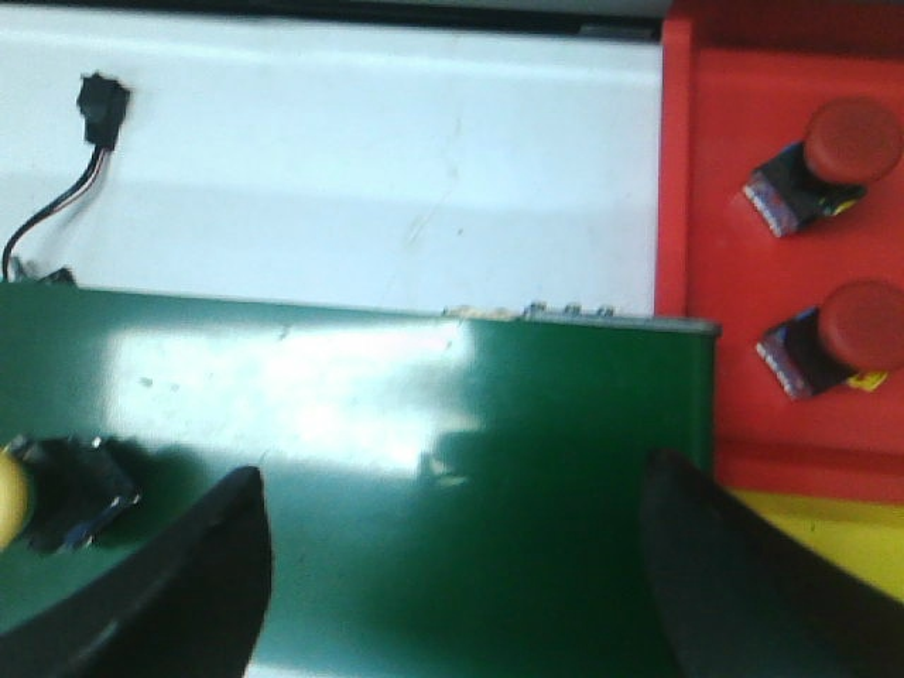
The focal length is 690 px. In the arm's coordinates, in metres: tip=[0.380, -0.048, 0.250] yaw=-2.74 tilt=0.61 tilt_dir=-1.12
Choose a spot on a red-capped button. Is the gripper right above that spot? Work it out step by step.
Red-capped button: at (855, 137)
Where the gripper would land: (478, 507)
Error right in the picture ≈ 0.156 m
Error up in the picture ≈ 0.143 m
Picture right, in the arm's axes = (cos(yaw), sin(yaw)) = (cos(-2.74), sin(-2.74)) = (-0.920, -0.391)
Picture up, in the arm's axes = (-sin(yaw), cos(yaw)) = (0.391, -0.920)
Move = error right · picture right + error up · picture up = 0.156 · (-0.920, -0.391) + 0.143 · (0.391, -0.920) = (-0.088, -0.193) m
Goal = tip + move = (0.380, -0.048) + (-0.088, -0.193) = (0.292, -0.241) m
Distance to move = √((-0.088)² + (-0.193)²) = 0.212 m
Lined up (within 0.02 m)? 0.212 ≥ 0.02, so no
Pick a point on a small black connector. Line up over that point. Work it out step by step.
Small black connector: at (102, 99)
Where the gripper would land: (478, 507)
Error right in the picture ≈ -0.193 m
Error up in the picture ≈ 0.212 m
Picture right, in the arm's axes = (cos(yaw), sin(yaw)) = (cos(-2.74), sin(-2.74)) = (-0.920, -0.391)
Picture up, in the arm's axes = (-sin(yaw), cos(yaw)) = (0.391, -0.920)
Move = error right · picture right + error up · picture up = -0.193 · (-0.920, -0.391) + 0.212 · (0.391, -0.920) = (0.260, -0.120) m
Goal = tip + move = (0.380, -0.048) + (0.260, -0.120) = (0.640, -0.168) m
Distance to move = √(0.260² + (-0.120)²) = 0.286 m
Lined up already (within 0.02 m)? 0.286 ≥ 0.02, so no
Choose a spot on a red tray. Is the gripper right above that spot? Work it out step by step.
Red tray: at (752, 64)
Where the gripper would land: (478, 507)
Error right in the picture ≈ 0.150 m
Error up in the picture ≈ 0.225 m
Picture right, in the arm's axes = (cos(yaw), sin(yaw)) = (cos(-2.74), sin(-2.74)) = (-0.920, -0.391)
Picture up, in the arm's axes = (-sin(yaw), cos(yaw)) = (0.391, -0.920)
Move = error right · picture right + error up · picture up = 0.150 · (-0.920, -0.391) + 0.225 · (0.391, -0.920) = (-0.050, -0.266) m
Goal = tip + move = (0.380, -0.048) + (-0.050, -0.266) = (0.330, -0.314) m
Distance to move = √((-0.050)² + (-0.266)²) = 0.271 m
Lined up (within 0.02 m)? 0.271 ≥ 0.02, so no
